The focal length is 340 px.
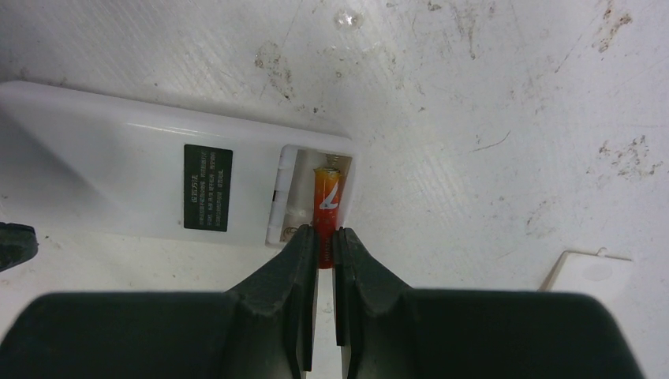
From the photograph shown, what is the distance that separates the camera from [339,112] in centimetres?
14.1

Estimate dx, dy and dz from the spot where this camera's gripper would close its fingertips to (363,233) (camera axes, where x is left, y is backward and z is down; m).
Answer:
(-0.019, -0.022, 0.004)

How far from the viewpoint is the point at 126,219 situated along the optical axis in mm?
135

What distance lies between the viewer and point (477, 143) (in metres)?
0.15

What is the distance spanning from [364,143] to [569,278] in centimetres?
14.8

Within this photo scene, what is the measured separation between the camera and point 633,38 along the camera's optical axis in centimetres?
13.8

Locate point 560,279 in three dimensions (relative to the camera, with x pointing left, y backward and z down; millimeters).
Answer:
(-130, -192, 51)

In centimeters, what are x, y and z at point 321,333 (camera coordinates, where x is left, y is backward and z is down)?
(0.6, -20.2, 8.6)

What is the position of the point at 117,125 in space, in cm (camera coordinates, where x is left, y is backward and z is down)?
(7.5, -11.8, -2.2)

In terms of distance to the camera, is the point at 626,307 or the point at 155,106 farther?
the point at 626,307

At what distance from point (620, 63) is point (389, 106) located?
3.91 inches

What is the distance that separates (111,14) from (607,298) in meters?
0.29

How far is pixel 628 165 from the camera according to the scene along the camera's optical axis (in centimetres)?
16.7

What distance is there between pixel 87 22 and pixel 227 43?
4.8 centimetres

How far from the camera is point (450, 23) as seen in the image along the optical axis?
129 mm

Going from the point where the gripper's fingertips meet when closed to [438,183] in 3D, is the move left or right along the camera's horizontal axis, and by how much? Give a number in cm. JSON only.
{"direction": "right", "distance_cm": 5.3}

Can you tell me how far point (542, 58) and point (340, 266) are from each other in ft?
0.39

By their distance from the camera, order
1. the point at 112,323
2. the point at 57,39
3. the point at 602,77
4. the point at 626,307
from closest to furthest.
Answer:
1. the point at 112,323
2. the point at 57,39
3. the point at 602,77
4. the point at 626,307

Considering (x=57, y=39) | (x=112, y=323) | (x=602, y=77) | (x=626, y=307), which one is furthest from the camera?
(x=626, y=307)

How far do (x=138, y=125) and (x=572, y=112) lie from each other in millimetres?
178

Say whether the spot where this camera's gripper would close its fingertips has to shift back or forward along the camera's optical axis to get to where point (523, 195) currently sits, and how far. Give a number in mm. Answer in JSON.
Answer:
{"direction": "forward", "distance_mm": 20}

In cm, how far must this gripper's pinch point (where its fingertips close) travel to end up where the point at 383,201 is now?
3.3

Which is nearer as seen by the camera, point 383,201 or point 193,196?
point 193,196

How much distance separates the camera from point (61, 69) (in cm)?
12.4

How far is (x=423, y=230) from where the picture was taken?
173 mm

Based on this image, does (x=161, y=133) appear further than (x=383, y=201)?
No

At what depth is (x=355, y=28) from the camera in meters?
0.13
